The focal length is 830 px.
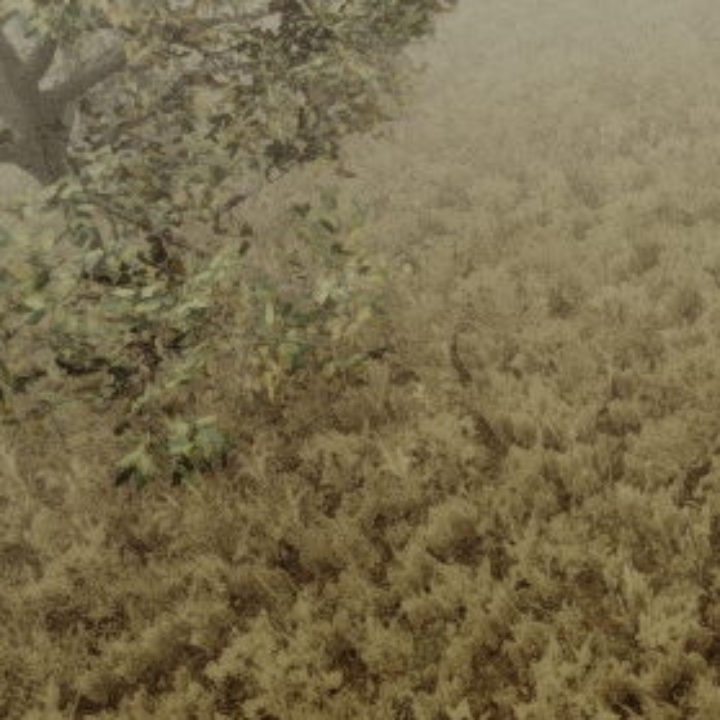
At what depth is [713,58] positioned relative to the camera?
10.8 m

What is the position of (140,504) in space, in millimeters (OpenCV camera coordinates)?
(-1699, 1116, 7447)

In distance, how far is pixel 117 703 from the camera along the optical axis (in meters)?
6.35

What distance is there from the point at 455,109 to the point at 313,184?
2689mm

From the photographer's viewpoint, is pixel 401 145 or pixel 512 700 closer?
pixel 512 700

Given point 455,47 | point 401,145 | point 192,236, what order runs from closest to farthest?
point 192,236 < point 401,145 < point 455,47

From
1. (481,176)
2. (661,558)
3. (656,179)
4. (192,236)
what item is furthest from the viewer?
(192,236)

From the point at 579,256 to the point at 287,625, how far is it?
420 centimetres

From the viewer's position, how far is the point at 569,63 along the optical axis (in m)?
12.3

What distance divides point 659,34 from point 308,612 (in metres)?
10.3

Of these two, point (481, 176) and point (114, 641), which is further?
point (481, 176)

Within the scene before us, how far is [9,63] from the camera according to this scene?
25.7ft

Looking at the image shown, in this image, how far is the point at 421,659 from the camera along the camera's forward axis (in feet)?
18.6

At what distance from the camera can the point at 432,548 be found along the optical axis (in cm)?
609

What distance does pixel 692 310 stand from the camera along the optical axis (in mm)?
7220

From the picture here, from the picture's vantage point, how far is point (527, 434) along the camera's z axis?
668 cm

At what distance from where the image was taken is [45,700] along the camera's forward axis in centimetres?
581

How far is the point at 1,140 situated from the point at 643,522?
5.72m

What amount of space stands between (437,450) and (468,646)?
5.04 feet

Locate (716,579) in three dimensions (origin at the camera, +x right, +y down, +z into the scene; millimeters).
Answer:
(2109, 1283, 4766)

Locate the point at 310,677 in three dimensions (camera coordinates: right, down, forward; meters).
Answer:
(-0.25, 2.00, 5.82)

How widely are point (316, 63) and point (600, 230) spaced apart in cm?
364

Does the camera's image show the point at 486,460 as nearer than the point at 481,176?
Yes
